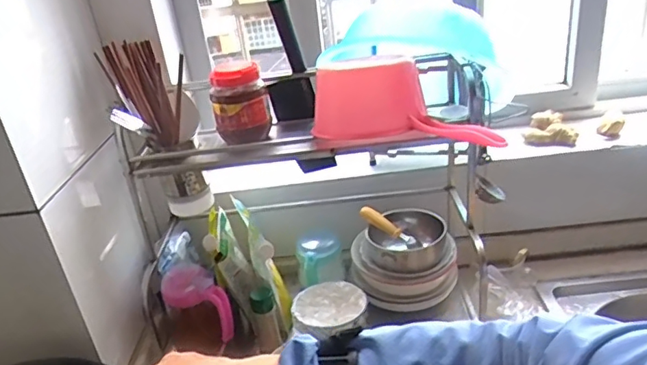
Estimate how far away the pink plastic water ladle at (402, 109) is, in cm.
72.1
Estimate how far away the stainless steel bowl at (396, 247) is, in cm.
89.0
